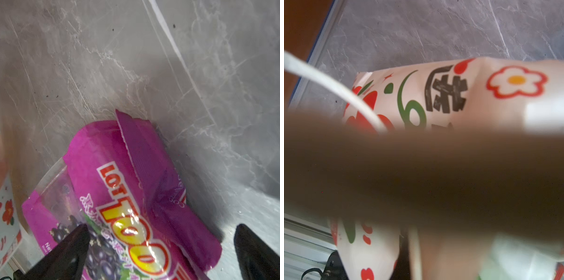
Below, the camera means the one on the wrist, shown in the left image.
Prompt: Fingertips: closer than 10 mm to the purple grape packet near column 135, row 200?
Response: Nope

